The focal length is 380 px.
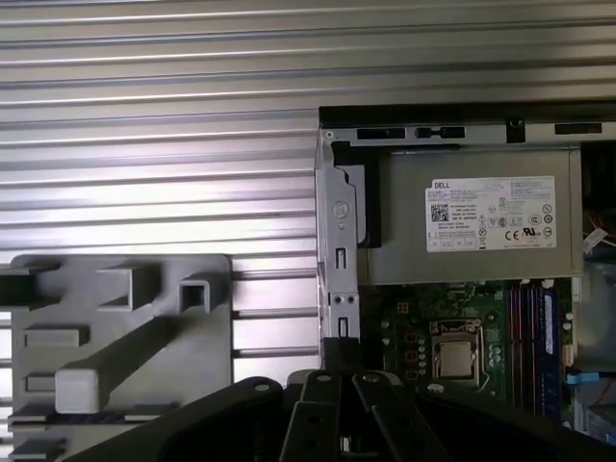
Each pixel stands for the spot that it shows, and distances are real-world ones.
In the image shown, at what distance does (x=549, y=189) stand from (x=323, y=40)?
0.254 metres

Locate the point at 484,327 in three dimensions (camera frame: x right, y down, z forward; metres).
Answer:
(0.172, 0.090, 0.368)

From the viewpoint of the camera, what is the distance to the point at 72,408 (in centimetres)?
23.7

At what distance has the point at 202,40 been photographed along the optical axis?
14.62 inches

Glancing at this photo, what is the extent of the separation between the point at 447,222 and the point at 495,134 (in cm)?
5.6

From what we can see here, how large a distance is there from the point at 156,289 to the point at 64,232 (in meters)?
0.110

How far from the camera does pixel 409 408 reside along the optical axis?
9.7 centimetres

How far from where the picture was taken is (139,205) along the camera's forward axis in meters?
0.377

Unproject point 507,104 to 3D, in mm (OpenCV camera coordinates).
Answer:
(196, -128, 370)

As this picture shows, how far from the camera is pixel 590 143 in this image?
21.7cm

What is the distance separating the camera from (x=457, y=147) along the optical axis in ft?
0.714

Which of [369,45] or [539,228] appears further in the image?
[369,45]

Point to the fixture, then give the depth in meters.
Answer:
(116, 319), 0.373 meters

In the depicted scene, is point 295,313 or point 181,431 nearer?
point 181,431

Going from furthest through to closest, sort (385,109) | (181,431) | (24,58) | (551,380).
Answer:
(24,58) → (551,380) → (385,109) → (181,431)

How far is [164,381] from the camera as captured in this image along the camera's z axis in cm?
37.5

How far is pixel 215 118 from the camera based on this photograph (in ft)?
1.226

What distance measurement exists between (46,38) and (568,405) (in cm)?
62.4
